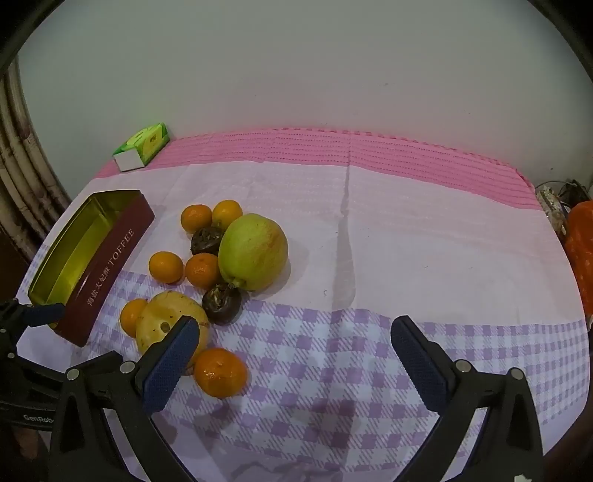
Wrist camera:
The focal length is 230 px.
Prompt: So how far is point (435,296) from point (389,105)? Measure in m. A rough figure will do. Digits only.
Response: 0.38

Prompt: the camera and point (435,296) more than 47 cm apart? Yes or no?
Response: no

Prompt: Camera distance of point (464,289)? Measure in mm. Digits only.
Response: 200

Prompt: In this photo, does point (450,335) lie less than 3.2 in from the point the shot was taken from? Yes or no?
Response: no

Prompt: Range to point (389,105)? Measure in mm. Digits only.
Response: 365

